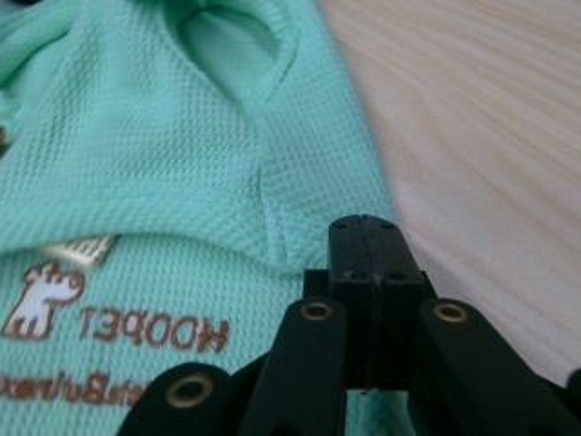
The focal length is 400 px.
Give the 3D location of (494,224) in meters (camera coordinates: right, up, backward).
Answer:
(0.062, -0.002, -0.115)

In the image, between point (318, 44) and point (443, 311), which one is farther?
point (318, 44)

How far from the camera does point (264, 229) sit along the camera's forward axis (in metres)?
0.099

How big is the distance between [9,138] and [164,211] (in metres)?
0.093

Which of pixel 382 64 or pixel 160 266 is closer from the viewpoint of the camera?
pixel 160 266

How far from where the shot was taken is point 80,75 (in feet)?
0.522

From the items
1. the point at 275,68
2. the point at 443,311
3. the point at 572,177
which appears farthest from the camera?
the point at 275,68

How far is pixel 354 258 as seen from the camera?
0.079m

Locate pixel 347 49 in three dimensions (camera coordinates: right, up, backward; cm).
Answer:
(2.2, 6.5, -15.2)

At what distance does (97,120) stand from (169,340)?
0.089m

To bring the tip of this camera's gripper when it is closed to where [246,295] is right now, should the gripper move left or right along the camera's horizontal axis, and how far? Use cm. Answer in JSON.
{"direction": "left", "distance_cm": 2.8}

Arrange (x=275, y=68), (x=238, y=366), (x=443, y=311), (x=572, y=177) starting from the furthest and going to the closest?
(x=275, y=68) → (x=572, y=177) → (x=238, y=366) → (x=443, y=311)

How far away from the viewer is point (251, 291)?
3.78 inches

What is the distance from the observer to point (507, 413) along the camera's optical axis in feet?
0.150

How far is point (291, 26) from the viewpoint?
0.151m

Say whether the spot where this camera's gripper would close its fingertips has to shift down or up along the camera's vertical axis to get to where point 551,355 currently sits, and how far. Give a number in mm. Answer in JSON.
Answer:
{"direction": "down", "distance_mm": 30}

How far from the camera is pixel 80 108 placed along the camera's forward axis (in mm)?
156

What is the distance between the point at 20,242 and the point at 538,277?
140 millimetres

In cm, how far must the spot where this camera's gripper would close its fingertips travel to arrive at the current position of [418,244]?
2.2

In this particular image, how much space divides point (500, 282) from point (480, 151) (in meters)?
0.044

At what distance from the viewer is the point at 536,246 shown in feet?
0.362

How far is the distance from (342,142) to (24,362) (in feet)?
0.316

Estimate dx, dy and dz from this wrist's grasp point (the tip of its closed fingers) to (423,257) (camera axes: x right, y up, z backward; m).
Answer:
(0.022, -0.005, -0.003)

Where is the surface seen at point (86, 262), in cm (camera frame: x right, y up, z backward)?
(-5.2, -1.1, -10.6)

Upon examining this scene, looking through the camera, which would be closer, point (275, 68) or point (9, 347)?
point (9, 347)

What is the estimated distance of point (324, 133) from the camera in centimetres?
11.9

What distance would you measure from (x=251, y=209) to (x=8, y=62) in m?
0.142
